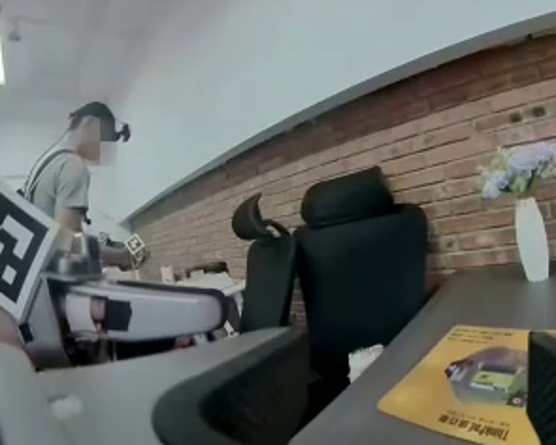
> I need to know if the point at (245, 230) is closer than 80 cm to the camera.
No
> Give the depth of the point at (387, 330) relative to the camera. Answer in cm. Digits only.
83.4
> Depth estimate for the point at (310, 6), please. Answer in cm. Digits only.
96.4
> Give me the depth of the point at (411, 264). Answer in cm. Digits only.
80.8
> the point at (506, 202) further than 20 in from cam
Yes
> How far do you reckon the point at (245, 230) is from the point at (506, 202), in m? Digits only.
0.969
